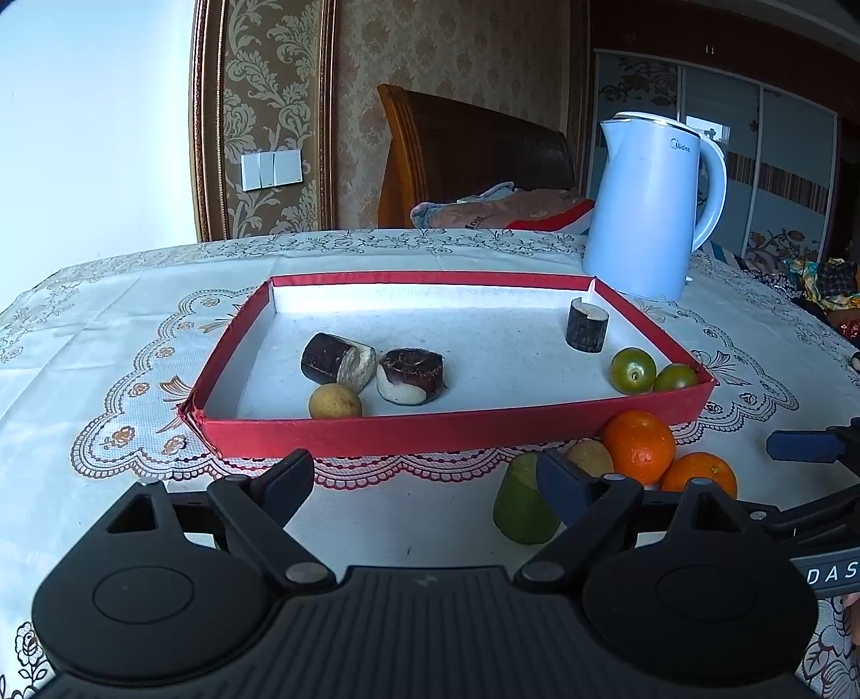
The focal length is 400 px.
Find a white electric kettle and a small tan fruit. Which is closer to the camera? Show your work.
White electric kettle: at (643, 236), depth ≈ 42.4 cm
Small tan fruit: at (329, 401), depth ≈ 20.5 cm
Compare the depths: 20.5 < 42.4
Answer: small tan fruit
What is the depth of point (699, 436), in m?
0.23
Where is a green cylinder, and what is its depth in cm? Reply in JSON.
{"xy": [524, 518], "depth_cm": 15.9}
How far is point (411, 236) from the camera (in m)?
0.61
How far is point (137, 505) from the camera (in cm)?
7.4
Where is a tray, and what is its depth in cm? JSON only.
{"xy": [517, 386], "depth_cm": 26.6}
